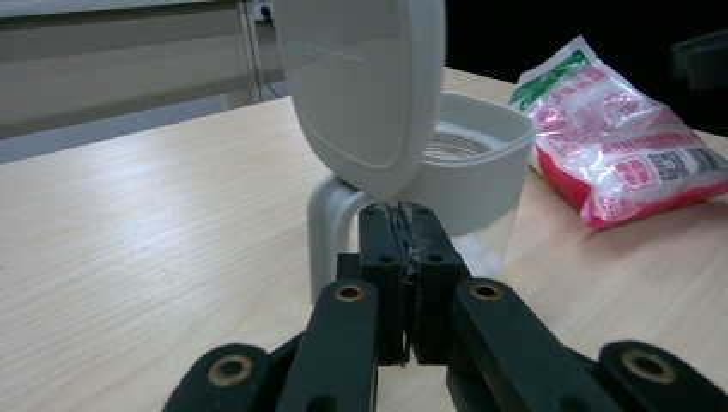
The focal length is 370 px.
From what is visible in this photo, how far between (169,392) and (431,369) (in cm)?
12.7

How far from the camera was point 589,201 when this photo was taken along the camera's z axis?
0.837 feet

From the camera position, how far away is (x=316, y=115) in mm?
147

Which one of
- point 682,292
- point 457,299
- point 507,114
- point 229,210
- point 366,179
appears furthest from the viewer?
point 229,210

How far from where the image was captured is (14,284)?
0.235 meters

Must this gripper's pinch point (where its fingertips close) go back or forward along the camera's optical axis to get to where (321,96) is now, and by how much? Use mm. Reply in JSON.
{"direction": "forward", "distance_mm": 24}

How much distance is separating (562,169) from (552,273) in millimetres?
91

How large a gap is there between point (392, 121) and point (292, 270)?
158mm

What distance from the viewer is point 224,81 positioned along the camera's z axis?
1.557 m

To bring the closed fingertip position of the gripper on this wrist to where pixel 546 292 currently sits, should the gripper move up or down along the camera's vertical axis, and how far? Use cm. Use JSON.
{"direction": "down", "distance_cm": 4.5}

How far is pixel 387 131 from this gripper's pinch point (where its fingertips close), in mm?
32

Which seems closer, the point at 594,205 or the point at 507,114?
the point at 507,114

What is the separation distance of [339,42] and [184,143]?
0.356 meters

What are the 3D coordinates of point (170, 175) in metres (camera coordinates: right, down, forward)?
(-0.183, -0.029, 0.352)

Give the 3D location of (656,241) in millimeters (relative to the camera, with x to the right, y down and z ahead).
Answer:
(210, 25, 265)

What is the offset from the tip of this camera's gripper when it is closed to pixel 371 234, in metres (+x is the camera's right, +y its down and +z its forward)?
(-0.008, -0.001, -0.021)

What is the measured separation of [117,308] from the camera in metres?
0.218

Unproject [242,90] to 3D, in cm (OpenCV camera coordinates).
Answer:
(-53.0, -50.9, 162.4)

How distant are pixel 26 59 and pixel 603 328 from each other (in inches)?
64.36

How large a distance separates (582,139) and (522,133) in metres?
0.149

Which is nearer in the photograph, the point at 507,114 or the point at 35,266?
the point at 507,114

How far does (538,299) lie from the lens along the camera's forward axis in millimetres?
221

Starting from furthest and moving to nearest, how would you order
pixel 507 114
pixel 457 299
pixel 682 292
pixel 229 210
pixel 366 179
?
pixel 229 210
pixel 682 292
pixel 507 114
pixel 366 179
pixel 457 299

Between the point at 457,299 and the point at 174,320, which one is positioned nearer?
the point at 457,299

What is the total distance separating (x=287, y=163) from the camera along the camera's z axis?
1.223 feet

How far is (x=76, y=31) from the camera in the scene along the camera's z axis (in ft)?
3.957

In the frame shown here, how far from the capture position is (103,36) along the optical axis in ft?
4.105
